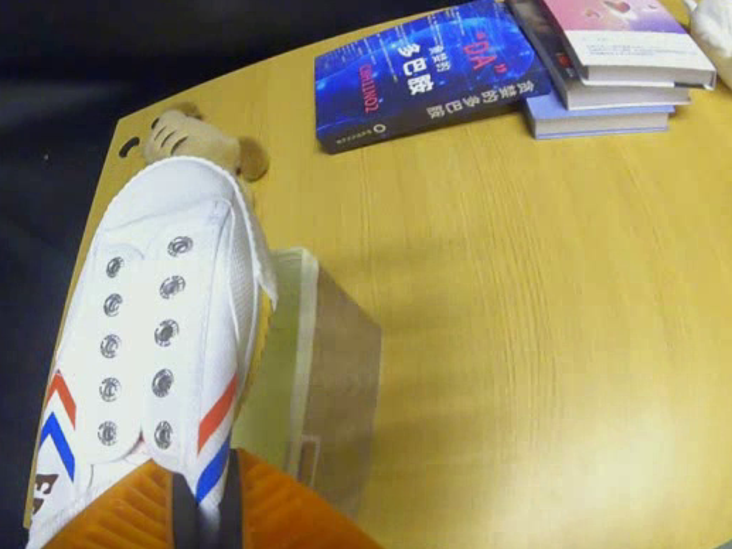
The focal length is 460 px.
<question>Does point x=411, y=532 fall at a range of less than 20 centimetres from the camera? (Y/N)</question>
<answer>N</answer>
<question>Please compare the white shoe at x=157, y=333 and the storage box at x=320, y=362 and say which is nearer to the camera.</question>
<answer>The white shoe is in front.</answer>
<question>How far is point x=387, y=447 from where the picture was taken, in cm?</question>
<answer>Point x=387, y=447 sits about 37.1 centimetres away.</answer>
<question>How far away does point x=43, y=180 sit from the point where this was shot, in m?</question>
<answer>Roughly 0.842 metres from the viewpoint.</answer>
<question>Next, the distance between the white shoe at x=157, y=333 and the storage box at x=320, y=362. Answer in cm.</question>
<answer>It's about 14.3 centimetres.</answer>
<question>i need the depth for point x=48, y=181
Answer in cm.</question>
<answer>Maybe 85.3 centimetres.</answer>
